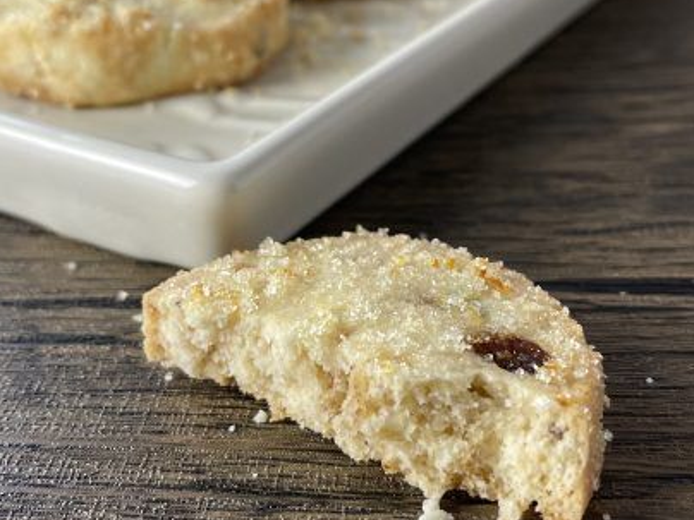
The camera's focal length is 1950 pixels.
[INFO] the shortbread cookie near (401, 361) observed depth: 9 in
